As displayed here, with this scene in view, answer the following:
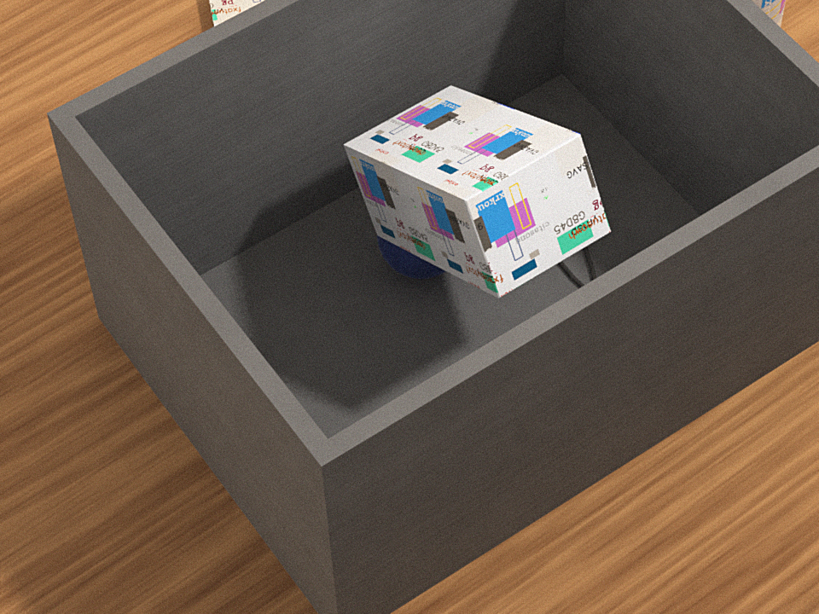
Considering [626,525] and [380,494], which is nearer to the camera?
[380,494]

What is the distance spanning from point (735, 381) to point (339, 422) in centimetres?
26.2

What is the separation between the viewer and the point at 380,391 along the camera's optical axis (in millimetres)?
1419

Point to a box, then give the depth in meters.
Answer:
(479, 188), 1.264 meters

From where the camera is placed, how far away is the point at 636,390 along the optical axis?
4.313 feet

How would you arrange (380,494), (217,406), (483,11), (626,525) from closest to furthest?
(380,494) < (217,406) < (626,525) < (483,11)

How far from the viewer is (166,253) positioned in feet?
3.997

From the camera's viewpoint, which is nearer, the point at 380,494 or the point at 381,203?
the point at 380,494

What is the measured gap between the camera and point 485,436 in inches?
48.49

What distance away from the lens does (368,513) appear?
47.68 inches

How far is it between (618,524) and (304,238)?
1.008 ft

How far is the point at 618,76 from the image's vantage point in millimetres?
1495

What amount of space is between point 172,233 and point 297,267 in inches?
3.96

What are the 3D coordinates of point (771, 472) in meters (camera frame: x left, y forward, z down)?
(-0.235, 1.381, 0.108)

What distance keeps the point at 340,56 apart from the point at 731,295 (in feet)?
0.994

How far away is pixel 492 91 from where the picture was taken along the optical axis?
153.2cm

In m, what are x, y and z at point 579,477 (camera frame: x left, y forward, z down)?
(-0.108, 1.357, 0.108)

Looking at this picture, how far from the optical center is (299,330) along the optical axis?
144.8cm
